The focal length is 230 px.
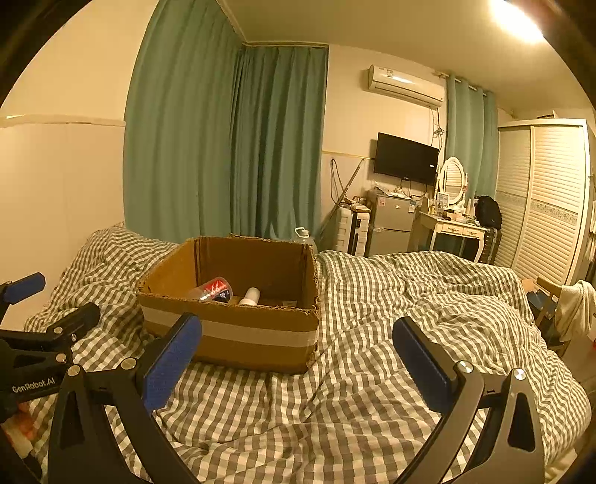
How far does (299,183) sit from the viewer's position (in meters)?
2.27

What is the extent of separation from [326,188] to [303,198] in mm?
268

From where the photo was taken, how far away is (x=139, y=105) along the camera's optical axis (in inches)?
30.22

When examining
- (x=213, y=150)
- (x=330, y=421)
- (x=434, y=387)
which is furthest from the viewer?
(x=213, y=150)

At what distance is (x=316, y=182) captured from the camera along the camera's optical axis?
7.415 feet

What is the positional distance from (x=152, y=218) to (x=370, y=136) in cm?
212.4

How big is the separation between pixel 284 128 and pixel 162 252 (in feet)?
6.33

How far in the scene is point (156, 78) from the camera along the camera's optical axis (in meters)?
0.80

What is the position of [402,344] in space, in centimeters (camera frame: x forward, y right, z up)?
(9.6, 5.0, -4.5)

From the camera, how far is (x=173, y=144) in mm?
1179

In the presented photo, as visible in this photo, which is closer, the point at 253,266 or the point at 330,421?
the point at 330,421

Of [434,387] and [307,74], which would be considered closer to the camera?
[434,387]

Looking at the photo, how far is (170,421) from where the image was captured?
0.739 ft

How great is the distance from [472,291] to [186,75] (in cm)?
188.0

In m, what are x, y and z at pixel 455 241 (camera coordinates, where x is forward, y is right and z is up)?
(2.256, 1.860, 0.094)

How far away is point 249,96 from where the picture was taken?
2.07 m

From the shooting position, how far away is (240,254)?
20.03 inches

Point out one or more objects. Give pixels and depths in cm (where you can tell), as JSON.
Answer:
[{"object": "small fridge", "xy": [391, 223], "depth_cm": 199.3}, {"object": "red label", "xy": [212, 289], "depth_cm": 45.6}, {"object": "dressing table", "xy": [458, 231], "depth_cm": 188.5}, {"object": "rumpled grey checked bedcover", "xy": [410, 298], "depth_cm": 57.1}, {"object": "white cylinder", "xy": [250, 296], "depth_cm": 49.7}, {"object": "wardrobe", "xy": [548, 201]}]
